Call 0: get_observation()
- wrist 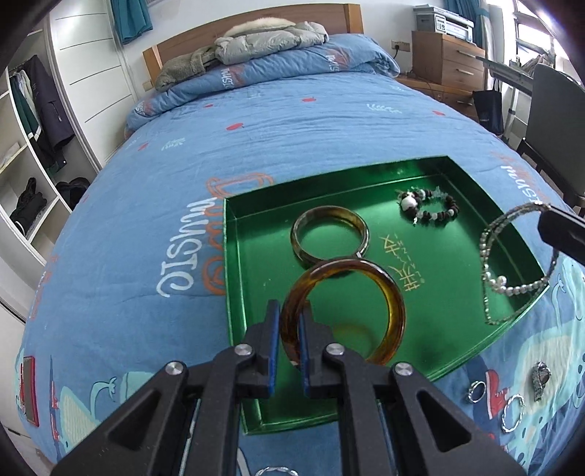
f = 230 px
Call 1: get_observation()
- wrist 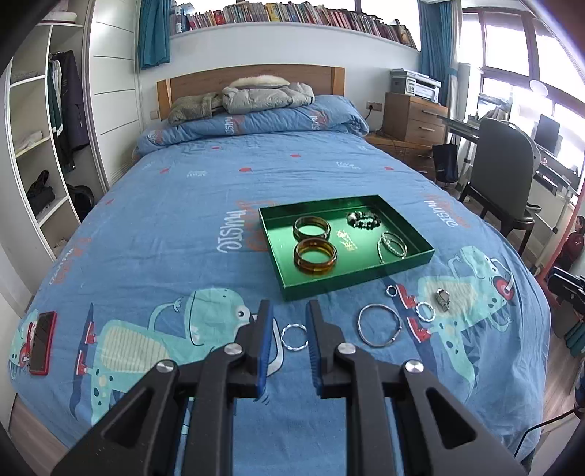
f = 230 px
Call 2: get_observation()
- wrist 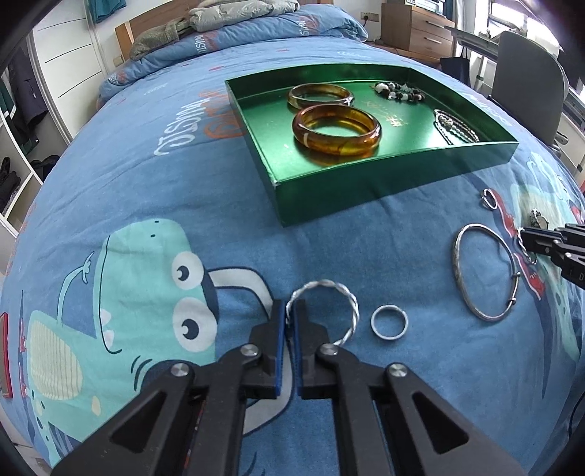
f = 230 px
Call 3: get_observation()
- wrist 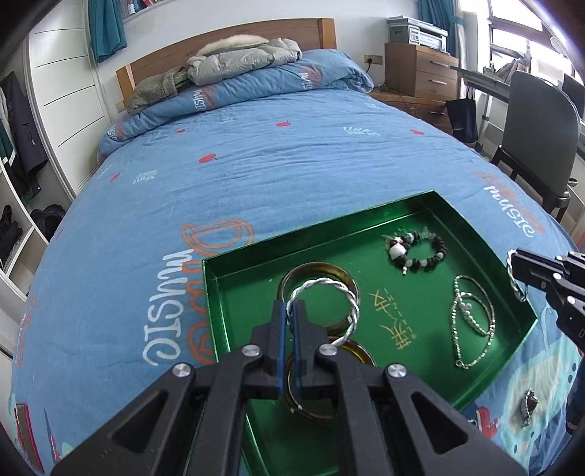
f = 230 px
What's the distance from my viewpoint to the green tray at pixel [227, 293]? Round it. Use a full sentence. Seen from the camera, the green tray at pixel [227, 293] lies at a depth of 9in.
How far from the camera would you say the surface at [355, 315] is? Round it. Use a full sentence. Along the camera's viewing axis, the surface at [355, 315] is 7in out.
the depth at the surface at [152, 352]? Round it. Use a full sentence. The scene depth at the surface at [152, 352] is 7in.
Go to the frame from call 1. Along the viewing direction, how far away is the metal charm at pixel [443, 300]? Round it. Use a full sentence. The metal charm at pixel [443, 300] is at a depth of 13in.
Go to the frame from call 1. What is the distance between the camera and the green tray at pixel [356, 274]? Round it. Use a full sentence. The camera is separated from the green tray at pixel [356, 274] by 13in.
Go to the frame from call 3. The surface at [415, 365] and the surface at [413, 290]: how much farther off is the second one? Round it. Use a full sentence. How much farther the surface at [413, 290] is than the surface at [415, 365] from the camera: 2in.
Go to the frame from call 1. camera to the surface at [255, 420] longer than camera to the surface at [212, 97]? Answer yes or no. no
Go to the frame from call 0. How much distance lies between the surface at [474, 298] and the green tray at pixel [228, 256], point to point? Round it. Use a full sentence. The direct distance between the surface at [474, 298] and the green tray at pixel [228, 256] works out to 9in.
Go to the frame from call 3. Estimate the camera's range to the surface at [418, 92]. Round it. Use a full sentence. The surface at [418, 92] lies at roughly 45in from the camera.
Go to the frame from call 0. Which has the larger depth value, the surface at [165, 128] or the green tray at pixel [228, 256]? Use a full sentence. Of the surface at [165, 128] and the green tray at pixel [228, 256], the camera is farther from the surface at [165, 128].
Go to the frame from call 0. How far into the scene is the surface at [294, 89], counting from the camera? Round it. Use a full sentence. The surface at [294, 89] is at a depth of 27in.
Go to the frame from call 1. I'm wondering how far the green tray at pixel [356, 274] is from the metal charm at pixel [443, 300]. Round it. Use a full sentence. The 3D distance between the metal charm at pixel [443, 300] and the green tray at pixel [356, 274] comes to 7in.
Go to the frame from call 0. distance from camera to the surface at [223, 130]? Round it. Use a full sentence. As far as I can tell, the surface at [223, 130] is 19in from the camera.
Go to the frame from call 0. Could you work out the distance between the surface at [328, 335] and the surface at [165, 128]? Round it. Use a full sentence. The vector from the surface at [328, 335] to the surface at [165, 128] has a length of 36in.
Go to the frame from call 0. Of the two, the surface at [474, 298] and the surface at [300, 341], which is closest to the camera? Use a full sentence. Of the two, the surface at [474, 298] and the surface at [300, 341], the one nearest the camera is the surface at [300, 341].
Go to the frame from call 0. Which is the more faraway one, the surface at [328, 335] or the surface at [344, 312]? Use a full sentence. Comparing the surface at [344, 312] and the surface at [328, 335], the more distant object is the surface at [344, 312].
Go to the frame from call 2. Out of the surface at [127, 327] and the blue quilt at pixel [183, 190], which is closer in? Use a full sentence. When the surface at [127, 327] and the blue quilt at pixel [183, 190] are compared by distance to the camera, the closer is the surface at [127, 327].
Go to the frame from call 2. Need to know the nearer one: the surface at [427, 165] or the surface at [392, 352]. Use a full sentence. Weighing the surface at [427, 165] against the surface at [392, 352] for camera distance, the nearer is the surface at [392, 352].
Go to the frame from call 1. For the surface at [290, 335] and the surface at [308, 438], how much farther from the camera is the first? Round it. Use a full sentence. With the surface at [308, 438] set to zero depth, the surface at [290, 335] sits at 4in.
